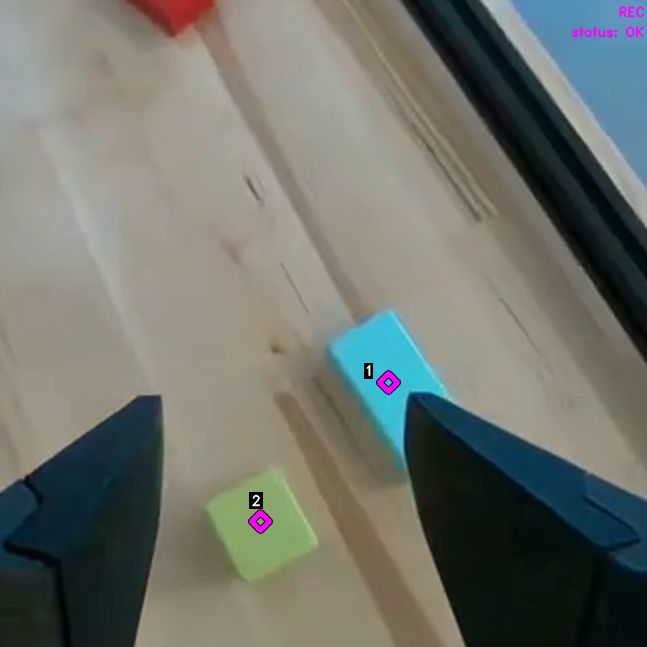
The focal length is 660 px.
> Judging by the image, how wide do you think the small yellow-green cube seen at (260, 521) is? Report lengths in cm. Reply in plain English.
Probably around 3 cm.
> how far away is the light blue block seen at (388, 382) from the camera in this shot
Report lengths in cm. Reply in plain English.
The camera is 26 cm from the light blue block seen at (388, 382).
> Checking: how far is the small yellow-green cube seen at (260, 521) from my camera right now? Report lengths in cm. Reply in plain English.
It's 23 cm away.
